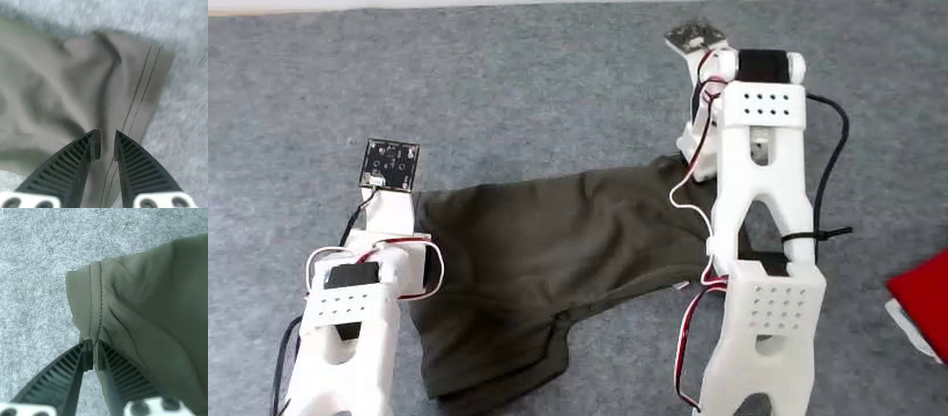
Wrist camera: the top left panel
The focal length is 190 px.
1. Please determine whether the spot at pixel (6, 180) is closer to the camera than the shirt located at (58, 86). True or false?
false
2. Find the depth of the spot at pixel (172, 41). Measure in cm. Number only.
15.2
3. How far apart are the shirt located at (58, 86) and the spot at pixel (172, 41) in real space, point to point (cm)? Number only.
9.7
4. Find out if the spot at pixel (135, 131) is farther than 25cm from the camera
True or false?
false
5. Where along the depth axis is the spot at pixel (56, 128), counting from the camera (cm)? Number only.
17.2
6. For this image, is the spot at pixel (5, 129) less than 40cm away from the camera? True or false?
true
